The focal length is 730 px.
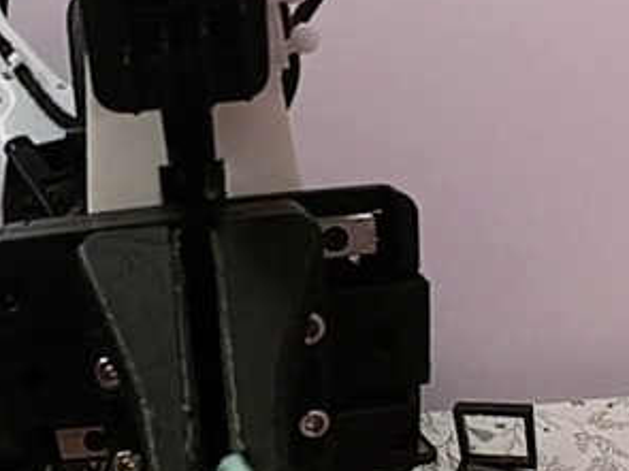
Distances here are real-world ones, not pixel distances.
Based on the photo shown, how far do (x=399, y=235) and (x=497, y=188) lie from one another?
575 mm

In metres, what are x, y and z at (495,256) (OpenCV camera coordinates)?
(0.187, 0.020, 0.738)

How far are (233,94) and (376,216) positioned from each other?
47 mm

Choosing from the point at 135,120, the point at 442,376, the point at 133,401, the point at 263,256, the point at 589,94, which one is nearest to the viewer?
the point at 133,401

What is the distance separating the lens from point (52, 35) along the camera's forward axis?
64.2 centimetres

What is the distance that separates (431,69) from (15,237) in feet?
1.926

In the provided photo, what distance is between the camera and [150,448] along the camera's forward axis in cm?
9.6

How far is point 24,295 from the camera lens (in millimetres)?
142

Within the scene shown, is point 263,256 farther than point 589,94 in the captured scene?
No

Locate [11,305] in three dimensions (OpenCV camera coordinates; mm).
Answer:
(-63, 14, 142)

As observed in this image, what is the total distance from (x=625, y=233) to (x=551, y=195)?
3.95 inches

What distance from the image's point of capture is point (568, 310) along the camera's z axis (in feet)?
2.491

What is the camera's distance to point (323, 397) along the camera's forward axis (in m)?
0.148

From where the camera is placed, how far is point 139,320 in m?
0.116

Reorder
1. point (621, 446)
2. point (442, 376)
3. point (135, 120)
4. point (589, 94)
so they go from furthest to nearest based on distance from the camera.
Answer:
point (442, 376) → point (589, 94) → point (621, 446) → point (135, 120)

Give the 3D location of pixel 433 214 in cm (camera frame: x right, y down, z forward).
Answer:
(11.9, -2.2, 72.1)

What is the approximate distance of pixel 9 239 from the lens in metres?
0.139

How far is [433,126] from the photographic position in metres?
0.696

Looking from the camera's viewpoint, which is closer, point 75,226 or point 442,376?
point 75,226

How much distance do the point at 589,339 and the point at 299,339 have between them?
2.399 ft

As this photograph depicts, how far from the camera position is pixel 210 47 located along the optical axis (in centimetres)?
13.4

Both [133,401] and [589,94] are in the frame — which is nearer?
[133,401]

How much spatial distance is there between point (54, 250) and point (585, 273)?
2.294 feet
